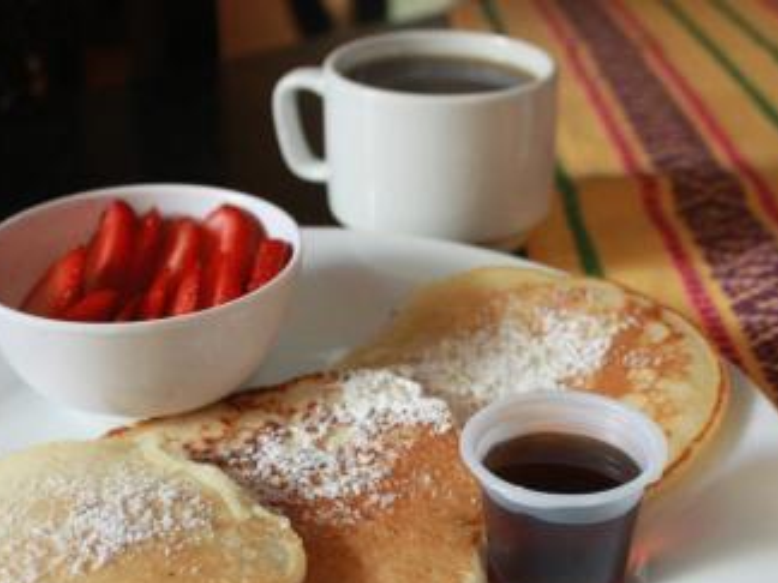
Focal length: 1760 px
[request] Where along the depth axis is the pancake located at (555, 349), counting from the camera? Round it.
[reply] about 55 centimeters
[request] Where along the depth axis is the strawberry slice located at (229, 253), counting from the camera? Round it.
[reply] about 56 centimeters
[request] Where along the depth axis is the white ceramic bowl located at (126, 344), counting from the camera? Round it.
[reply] about 52 centimeters
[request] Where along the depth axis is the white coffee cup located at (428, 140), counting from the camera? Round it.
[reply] about 62 centimeters
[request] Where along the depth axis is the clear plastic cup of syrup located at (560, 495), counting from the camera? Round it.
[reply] about 47 centimeters
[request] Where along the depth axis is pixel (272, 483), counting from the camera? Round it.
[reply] about 50 centimeters
